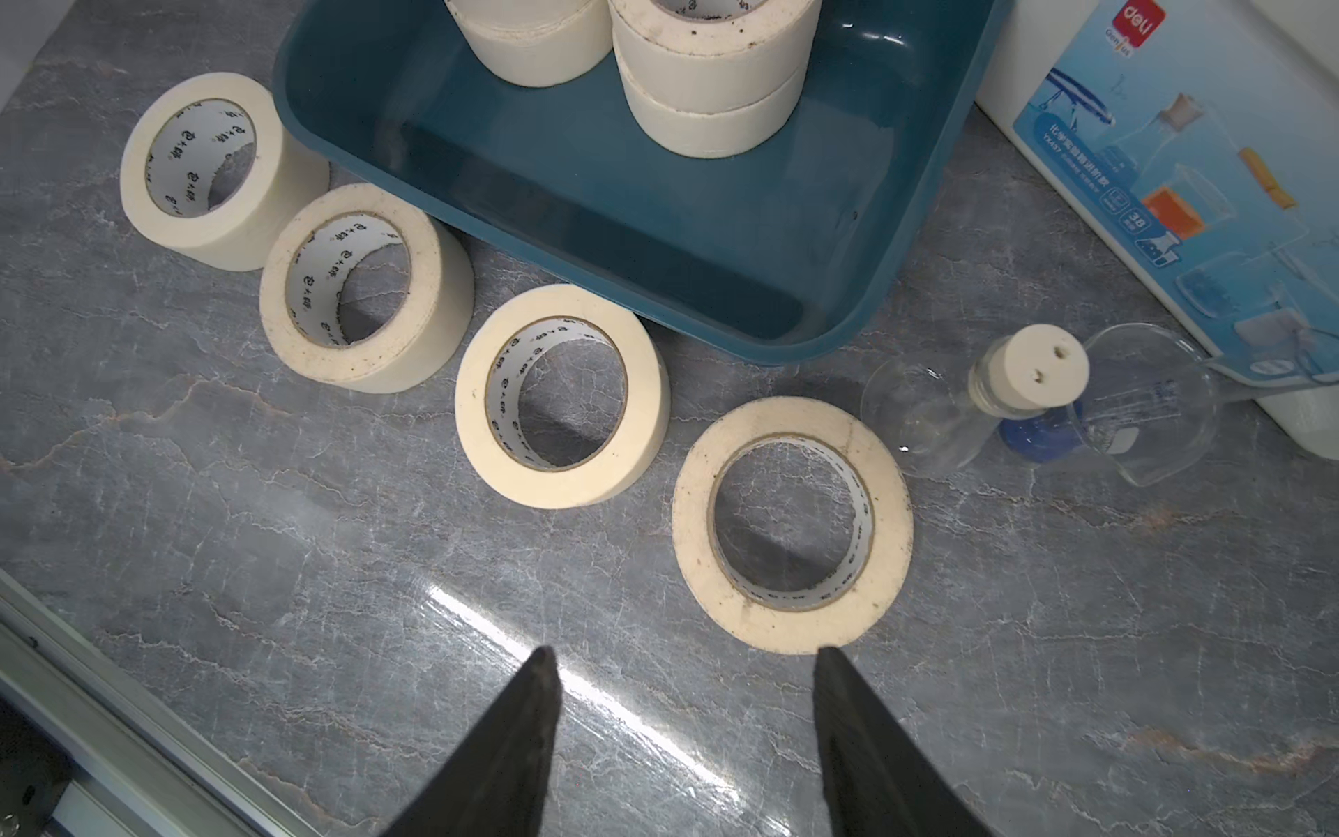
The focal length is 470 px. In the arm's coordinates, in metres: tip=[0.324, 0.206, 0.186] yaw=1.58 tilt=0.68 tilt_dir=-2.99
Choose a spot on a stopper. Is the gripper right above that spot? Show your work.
Stopper: pixel (1029, 372)
Where the gripper would land: (714, 580)
Offset right in the image ≈ 0.107 m
Offset up in the image ≈ 0.073 m
Image right, in the arm's axes = (cos(yaw), sin(yaw)) = (cos(1.58), sin(1.58)) = (-0.009, 1.000)
Image up, in the arm's axes = (-sin(yaw), cos(yaw)) = (-1.000, -0.009)
Move = offset right × image right + offset up × image up = 0.107 × (-0.009, 1.000) + 0.073 × (-1.000, -0.009) = (-0.074, 0.106) m
Target = tip + move = (0.324, 0.206) + (-0.074, 0.106) = (0.250, 0.312) m
Distance to move = √((-0.074)² + 0.106²) = 0.129 m
Lined up (within 0.02 m)? 0.129 ≥ 0.02, so no
